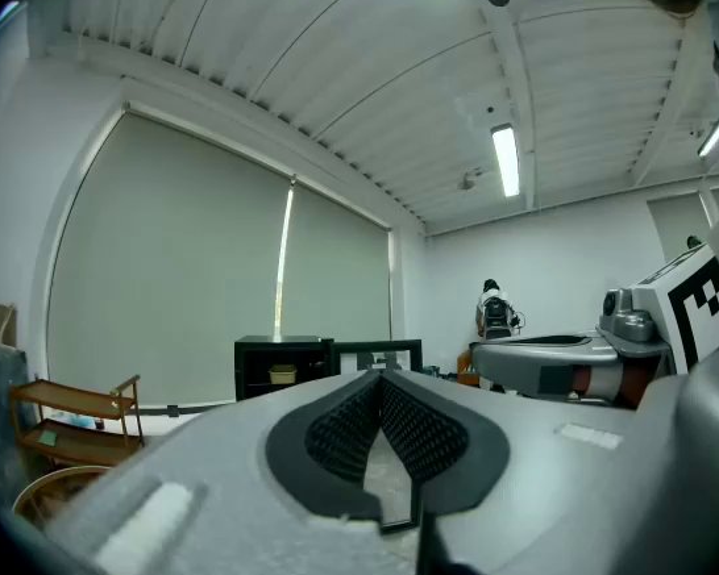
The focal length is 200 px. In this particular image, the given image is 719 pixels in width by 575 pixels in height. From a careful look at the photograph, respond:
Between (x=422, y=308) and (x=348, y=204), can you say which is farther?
(x=422, y=308)

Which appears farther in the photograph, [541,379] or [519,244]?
[519,244]

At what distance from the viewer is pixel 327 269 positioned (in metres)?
2.14

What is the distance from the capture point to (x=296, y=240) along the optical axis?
1877 mm

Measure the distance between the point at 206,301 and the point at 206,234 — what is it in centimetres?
49.5

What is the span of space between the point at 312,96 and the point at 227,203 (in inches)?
44.91

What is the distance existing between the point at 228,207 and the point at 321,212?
1002mm

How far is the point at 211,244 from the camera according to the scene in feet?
4.27

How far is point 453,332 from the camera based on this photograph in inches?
126.85

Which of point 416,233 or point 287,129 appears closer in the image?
point 287,129

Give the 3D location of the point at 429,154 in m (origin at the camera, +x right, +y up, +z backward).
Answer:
(0.770, 1.487, -1.864)

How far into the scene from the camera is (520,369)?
0.09 metres

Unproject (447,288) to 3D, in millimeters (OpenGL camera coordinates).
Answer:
(1569, -34, -3366)

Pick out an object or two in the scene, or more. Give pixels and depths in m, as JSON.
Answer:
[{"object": "pale container", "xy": [281, 373], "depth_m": 0.763}]

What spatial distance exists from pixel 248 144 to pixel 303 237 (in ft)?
3.33

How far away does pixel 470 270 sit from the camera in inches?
122.90

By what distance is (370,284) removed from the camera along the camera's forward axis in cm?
266.8

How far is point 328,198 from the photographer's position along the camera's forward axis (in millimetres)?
2215
